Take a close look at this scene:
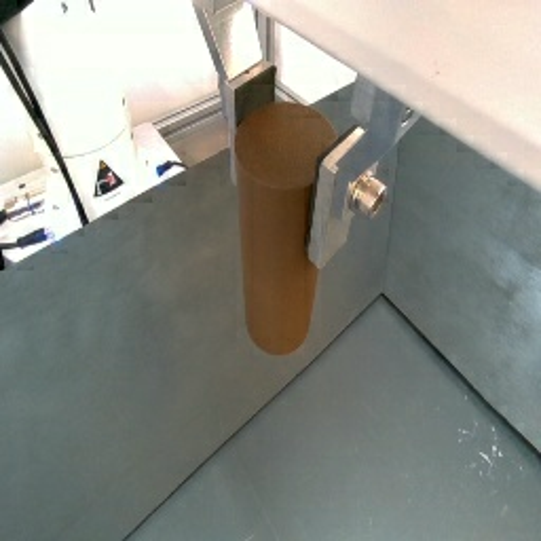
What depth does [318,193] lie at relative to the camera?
0.369 feet

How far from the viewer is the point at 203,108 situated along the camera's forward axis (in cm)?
74.2

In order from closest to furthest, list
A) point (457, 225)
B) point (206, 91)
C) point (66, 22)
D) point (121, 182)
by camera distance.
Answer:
1. point (66, 22)
2. point (457, 225)
3. point (121, 182)
4. point (206, 91)

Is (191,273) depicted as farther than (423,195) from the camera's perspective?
No

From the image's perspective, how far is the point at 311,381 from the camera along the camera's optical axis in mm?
392

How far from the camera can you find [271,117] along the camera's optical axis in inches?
5.27

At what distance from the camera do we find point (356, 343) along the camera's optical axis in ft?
1.372

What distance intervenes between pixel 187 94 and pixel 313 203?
729mm

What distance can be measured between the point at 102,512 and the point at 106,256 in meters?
0.173

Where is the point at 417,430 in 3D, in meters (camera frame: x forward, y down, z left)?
(0.361, 0.129, -0.168)

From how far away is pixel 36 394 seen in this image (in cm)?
26.9

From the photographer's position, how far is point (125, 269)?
0.980ft

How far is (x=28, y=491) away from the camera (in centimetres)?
26.8

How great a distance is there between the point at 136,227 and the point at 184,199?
50 millimetres

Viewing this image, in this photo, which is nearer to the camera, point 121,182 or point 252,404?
point 252,404

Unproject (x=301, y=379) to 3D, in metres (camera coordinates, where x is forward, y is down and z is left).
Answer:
(0.393, 0.095, -0.044)

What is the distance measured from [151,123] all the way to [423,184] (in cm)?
53.1

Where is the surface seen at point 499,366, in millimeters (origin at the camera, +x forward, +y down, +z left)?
(362, 78, -260)

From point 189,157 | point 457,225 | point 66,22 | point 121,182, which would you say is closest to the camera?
point 66,22

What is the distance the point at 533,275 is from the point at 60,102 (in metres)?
0.499

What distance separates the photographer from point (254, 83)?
0.130m

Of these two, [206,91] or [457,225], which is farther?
[206,91]

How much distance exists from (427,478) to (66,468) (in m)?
0.342
